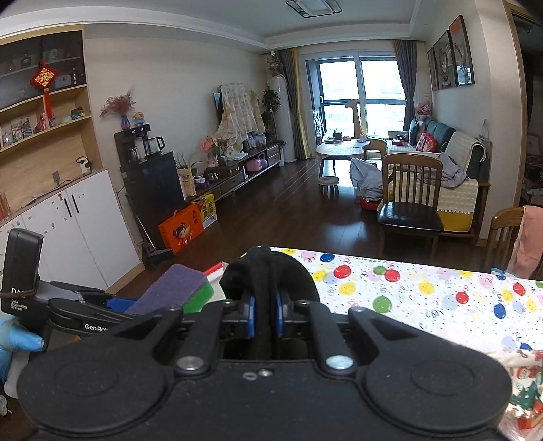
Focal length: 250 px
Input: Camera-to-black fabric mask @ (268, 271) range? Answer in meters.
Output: 0.13 m
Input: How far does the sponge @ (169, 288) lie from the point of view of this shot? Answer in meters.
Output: 0.29 m
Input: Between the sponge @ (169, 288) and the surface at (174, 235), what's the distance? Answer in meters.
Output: 2.10 m
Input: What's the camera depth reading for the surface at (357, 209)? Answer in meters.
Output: 2.59 m
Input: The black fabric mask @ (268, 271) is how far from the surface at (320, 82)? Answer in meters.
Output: 5.09 m
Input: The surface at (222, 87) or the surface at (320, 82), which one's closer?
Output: The surface at (222, 87)
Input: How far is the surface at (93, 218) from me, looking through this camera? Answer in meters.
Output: 1.61 m
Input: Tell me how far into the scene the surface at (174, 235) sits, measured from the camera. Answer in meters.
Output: 2.26 m
